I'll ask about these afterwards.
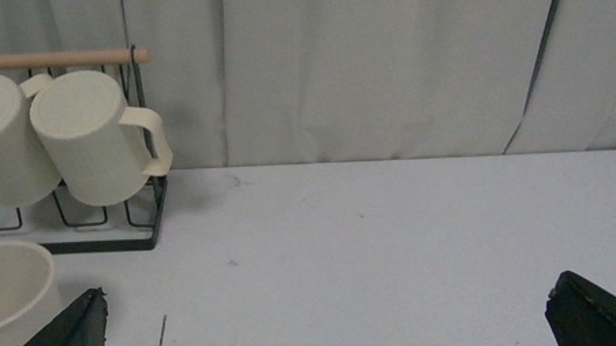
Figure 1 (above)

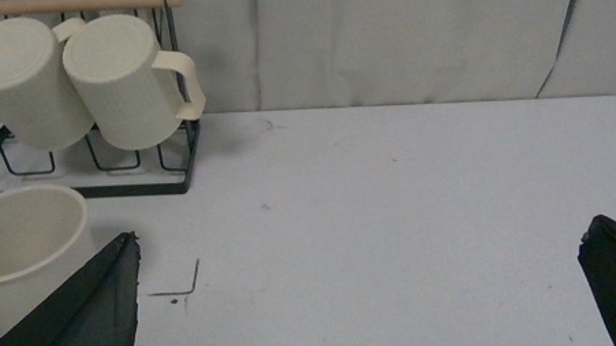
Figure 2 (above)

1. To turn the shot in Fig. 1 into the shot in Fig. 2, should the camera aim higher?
no
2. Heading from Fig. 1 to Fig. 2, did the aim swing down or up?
down
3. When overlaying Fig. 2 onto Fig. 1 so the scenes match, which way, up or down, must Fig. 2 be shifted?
down
